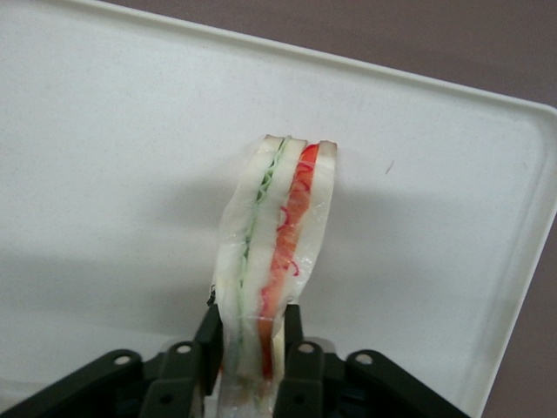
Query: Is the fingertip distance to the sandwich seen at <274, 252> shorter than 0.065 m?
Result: yep
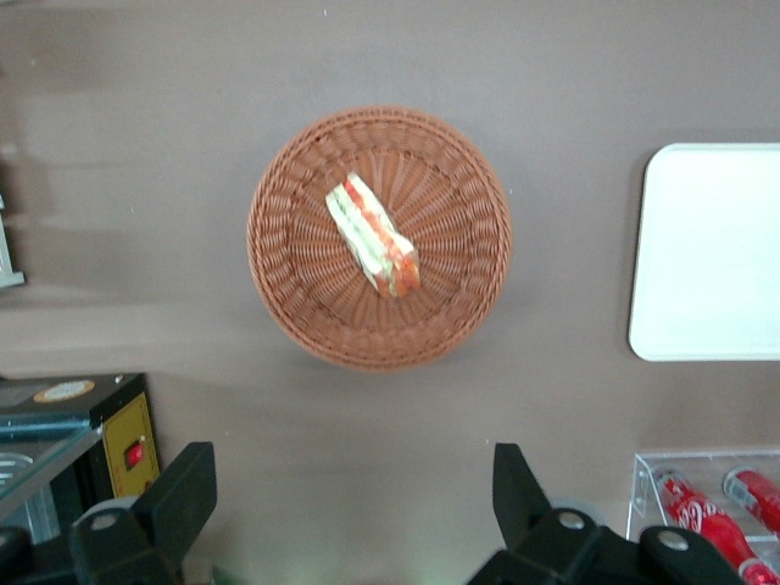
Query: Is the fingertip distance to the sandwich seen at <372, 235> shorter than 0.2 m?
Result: nope
